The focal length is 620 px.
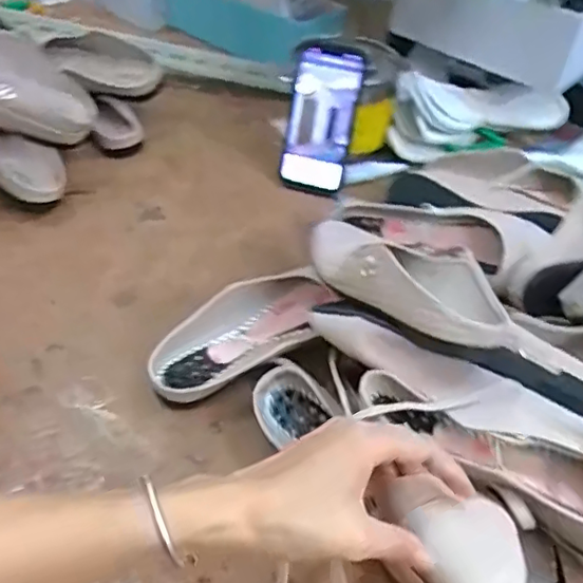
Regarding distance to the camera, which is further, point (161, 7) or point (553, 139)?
point (161, 7)

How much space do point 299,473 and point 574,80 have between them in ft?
2.250

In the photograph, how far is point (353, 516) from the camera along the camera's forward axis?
318 millimetres

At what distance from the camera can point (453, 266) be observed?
0.520m

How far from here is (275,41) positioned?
1043mm

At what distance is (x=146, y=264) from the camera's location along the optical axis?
0.634 m

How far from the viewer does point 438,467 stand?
343mm

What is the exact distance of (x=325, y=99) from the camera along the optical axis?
708 millimetres

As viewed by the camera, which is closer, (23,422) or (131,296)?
(23,422)

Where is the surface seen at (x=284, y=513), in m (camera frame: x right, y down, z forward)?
(-0.003, 0.112, 0.313)

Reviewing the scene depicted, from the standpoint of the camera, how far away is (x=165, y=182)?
76.3 centimetres

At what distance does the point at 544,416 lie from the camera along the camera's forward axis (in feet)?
1.413

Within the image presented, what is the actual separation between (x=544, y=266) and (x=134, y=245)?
0.414 metres

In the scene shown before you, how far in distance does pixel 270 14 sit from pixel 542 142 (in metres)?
0.459

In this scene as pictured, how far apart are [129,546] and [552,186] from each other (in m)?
0.669

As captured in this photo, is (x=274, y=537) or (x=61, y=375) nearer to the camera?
(x=274, y=537)

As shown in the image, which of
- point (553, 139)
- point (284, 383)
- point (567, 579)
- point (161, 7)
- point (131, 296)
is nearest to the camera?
point (567, 579)

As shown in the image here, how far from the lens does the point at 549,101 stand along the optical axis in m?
0.832

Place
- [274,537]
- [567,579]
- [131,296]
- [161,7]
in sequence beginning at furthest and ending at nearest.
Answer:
[161,7], [131,296], [567,579], [274,537]

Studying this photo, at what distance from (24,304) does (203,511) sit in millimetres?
394

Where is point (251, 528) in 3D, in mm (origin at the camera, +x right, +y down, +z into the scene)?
(-20, 118, 310)

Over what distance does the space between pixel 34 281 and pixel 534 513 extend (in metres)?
0.510

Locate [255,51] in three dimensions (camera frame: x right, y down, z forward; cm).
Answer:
(-6.4, -42.1, 108.8)
